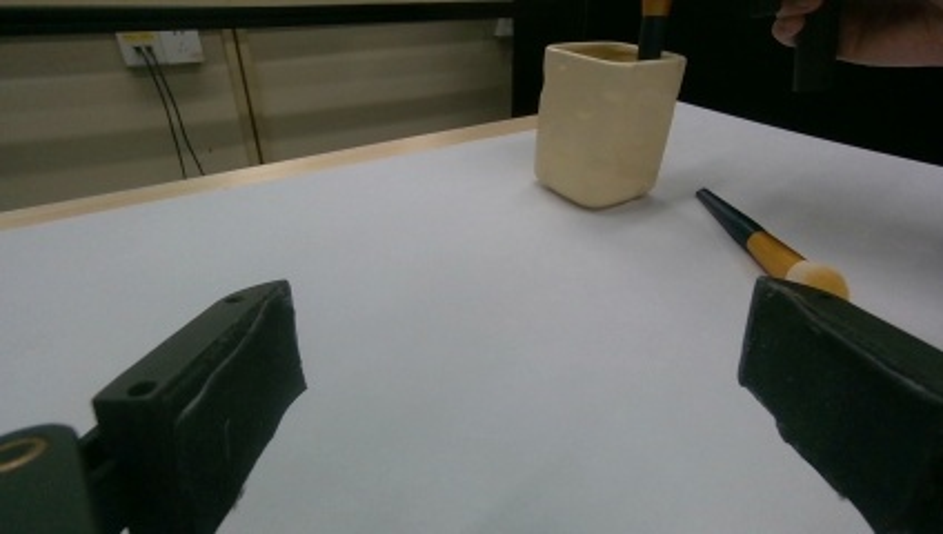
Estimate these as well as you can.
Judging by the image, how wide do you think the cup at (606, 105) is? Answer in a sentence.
It's about 9.7 cm across.
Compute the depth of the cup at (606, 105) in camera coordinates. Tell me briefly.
32.6 cm.
